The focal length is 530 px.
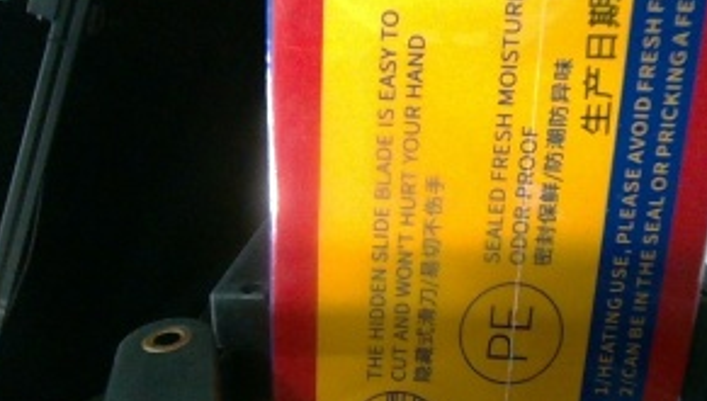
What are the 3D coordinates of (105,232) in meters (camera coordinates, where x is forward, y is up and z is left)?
(1.020, -0.060, 0.456)

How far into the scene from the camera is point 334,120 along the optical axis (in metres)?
0.062

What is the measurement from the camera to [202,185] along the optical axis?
111.0 centimetres

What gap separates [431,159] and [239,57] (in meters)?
1.061

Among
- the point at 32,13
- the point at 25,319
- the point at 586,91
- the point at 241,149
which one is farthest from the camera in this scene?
the point at 241,149

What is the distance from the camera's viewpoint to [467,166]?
0.062 metres

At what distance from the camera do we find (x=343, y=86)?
2.42 inches

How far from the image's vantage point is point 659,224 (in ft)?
0.200

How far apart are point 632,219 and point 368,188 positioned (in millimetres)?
32

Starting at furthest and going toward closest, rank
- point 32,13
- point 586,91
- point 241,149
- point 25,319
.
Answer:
1. point 241,149
2. point 25,319
3. point 32,13
4. point 586,91

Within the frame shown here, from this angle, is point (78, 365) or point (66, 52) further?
point (78, 365)

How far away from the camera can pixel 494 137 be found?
6.1cm

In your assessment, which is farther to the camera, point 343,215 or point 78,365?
point 78,365

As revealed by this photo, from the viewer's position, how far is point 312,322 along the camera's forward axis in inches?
2.68

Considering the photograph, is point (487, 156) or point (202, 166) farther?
point (202, 166)

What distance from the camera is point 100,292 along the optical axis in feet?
3.454

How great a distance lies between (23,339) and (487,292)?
1.130 metres

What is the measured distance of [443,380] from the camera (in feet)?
0.223

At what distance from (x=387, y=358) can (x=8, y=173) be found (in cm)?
99.6

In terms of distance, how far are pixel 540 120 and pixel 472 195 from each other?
0.038 ft

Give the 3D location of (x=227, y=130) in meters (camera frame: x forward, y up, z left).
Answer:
(1.099, 0.141, 0.251)

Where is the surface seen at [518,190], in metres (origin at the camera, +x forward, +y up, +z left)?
(0.062, 0.001, -0.020)

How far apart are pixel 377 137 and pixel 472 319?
0.026m
